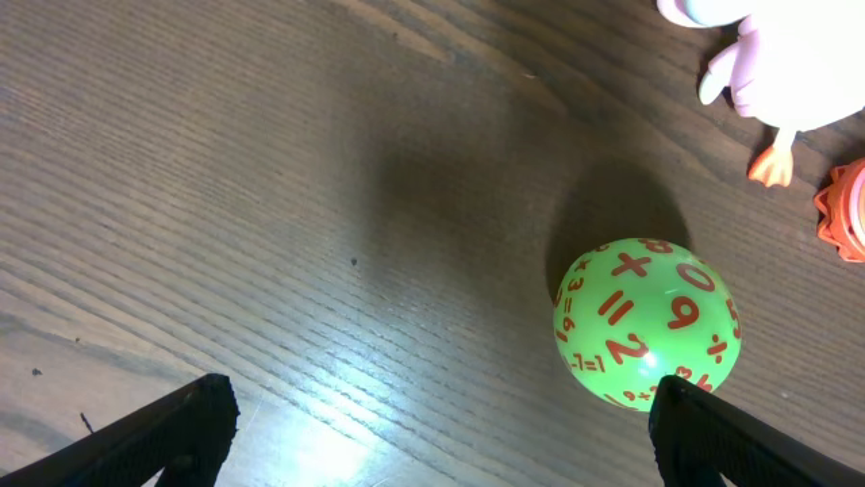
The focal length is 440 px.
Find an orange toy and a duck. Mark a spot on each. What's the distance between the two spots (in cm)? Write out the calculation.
Orange toy: at (845, 210), depth: about 19.3 cm
Duck: at (771, 68), depth: about 17.7 cm
Difference in the image plane: about 7.2 cm
Depth difference = 19.3 - 17.7 = 1.6 cm
Straight-line distance = sqrt(difference in the image plane^2 + depth difference^2) = sqrt(7.2^2 + 1.6^2) = 7.4 cm
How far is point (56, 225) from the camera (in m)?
0.205
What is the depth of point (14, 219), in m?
0.205
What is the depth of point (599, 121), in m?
0.208
